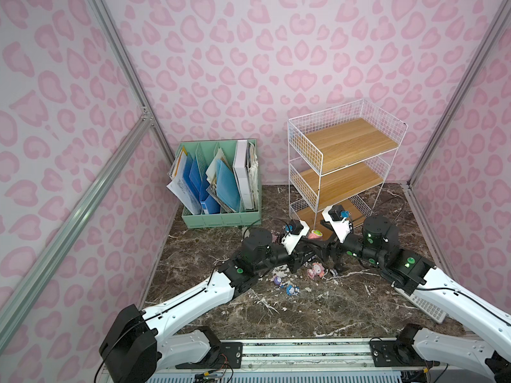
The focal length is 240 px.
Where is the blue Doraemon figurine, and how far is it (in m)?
(291, 290), 0.860 m
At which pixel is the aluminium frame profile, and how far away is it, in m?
(86, 209), 0.631 m
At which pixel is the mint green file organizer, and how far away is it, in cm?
(228, 219), 103.1 cm
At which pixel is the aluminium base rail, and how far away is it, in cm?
(227, 354), 74.9 cm
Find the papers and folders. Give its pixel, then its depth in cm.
(224, 187), 95.7 cm
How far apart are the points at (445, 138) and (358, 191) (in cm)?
50.6
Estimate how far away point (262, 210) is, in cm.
113.2
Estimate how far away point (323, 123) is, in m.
0.82
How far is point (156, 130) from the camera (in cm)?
99.8
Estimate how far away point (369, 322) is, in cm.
81.2
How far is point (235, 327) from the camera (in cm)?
80.8
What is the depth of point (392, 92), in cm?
92.5
